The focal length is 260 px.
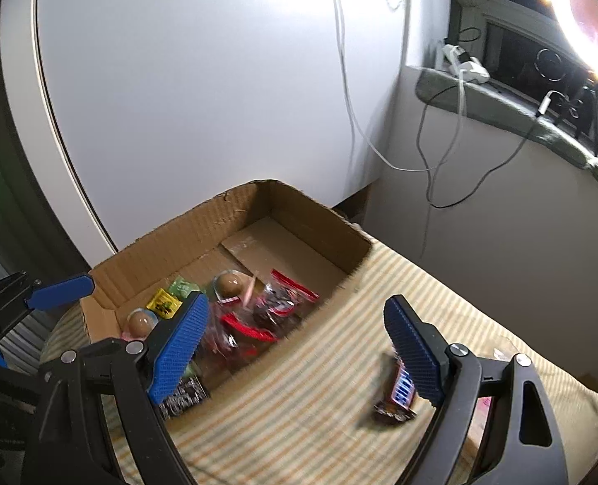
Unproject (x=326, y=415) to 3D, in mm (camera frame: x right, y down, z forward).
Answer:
(24, 147, 179)

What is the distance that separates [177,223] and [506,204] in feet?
1.97

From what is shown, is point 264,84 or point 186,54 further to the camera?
point 264,84

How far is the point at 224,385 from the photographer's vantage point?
14.1cm

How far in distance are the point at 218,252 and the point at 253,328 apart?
0.13 m

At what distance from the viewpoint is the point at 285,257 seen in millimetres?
293

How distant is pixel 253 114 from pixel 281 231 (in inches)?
6.21

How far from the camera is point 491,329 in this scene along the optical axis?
221 millimetres

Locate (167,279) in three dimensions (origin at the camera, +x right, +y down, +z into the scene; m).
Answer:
(-0.151, 0.044, 0.266)

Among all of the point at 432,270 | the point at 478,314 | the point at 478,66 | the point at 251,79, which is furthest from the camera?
the point at 432,270

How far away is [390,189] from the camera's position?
644 mm

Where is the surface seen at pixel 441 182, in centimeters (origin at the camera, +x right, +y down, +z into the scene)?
(33.2, -13.6, 51.5)

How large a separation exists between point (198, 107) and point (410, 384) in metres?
0.35

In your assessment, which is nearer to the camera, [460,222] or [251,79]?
[251,79]

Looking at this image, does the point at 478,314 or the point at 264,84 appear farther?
the point at 264,84

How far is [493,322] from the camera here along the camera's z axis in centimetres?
22.7

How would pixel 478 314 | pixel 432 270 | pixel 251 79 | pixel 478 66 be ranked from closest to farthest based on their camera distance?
pixel 478 314 → pixel 251 79 → pixel 478 66 → pixel 432 270

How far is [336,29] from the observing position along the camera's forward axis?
0.29 metres

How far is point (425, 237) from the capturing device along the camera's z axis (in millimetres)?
625

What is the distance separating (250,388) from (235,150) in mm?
279

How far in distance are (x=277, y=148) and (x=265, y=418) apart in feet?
1.12

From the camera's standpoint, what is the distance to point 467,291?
0.58 metres

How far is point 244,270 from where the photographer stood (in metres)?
0.28
